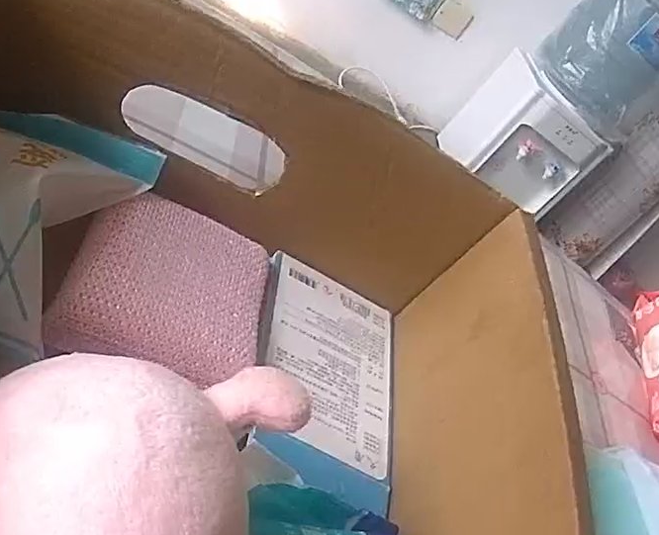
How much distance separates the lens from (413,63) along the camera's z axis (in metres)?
1.956

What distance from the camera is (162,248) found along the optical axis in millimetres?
309

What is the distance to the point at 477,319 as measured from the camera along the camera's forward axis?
0.323 m

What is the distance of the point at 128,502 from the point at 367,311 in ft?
0.746

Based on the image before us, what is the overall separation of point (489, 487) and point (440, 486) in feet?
0.092

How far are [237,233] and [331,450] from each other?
4.30 inches

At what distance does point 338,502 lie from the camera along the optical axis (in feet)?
0.876

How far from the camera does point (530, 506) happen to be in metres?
0.236

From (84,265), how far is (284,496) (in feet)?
0.386

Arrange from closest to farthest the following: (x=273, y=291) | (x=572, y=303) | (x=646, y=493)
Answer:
(x=646, y=493) < (x=273, y=291) < (x=572, y=303)

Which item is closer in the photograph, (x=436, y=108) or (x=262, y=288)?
(x=262, y=288)

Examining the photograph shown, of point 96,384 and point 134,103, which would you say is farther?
point 134,103

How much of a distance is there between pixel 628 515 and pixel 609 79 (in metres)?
1.586

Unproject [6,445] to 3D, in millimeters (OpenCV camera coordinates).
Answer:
(-80, 43, 169)

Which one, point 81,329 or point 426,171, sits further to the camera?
point 426,171

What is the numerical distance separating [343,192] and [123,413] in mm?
195

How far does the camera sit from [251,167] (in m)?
0.341

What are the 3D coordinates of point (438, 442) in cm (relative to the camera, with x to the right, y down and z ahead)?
(4.6, 7.0, 29.9)

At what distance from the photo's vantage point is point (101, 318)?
269mm

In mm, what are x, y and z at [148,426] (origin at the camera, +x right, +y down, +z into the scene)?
(-44, 39, 177)

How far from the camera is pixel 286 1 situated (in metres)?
1.874

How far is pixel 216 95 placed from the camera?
31.8 cm

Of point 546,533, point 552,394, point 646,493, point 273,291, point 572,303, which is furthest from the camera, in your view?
point 572,303
